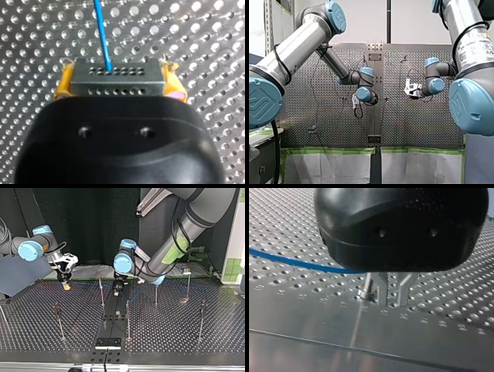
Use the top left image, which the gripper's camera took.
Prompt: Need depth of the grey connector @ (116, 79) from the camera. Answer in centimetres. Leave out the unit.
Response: 11.9

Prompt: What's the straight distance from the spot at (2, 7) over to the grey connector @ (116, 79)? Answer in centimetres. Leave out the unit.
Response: 22.5

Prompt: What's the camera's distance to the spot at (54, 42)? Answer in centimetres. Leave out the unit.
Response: 27.9

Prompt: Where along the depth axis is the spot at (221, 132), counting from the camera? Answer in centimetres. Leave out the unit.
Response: 28.9

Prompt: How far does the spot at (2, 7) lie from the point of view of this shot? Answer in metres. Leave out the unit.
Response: 0.273

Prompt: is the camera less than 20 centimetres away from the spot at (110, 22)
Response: No.

